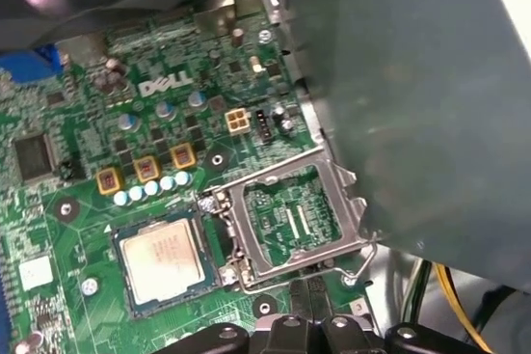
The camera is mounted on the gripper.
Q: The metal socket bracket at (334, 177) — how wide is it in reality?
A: In reality, the metal socket bracket at (334, 177) is 57 millimeters wide.
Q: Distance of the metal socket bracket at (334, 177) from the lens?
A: Relative to the camera, the metal socket bracket at (334, 177) sits at a depth of 172 millimeters.
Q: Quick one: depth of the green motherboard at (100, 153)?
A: The distance from the camera to the green motherboard at (100, 153) is 188 millimeters.
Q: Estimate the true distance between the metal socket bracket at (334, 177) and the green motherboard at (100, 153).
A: The distance from the metal socket bracket at (334, 177) to the green motherboard at (100, 153) is 115 millimeters.
